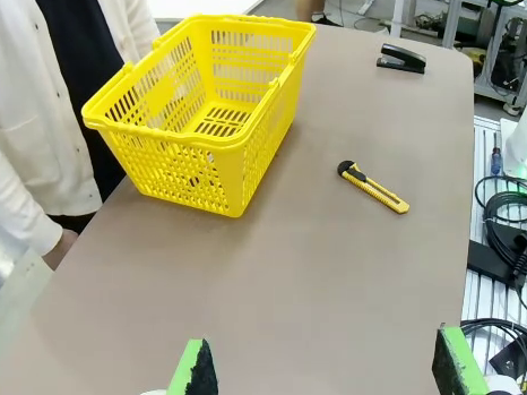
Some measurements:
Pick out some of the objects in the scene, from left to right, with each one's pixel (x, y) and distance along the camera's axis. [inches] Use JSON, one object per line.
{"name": "yellow plastic basket", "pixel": [199, 122], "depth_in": 30.4}
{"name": "yellow box cutter", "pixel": [347, 170], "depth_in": 27.0}
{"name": "black stapler", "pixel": [394, 57], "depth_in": 36.6}

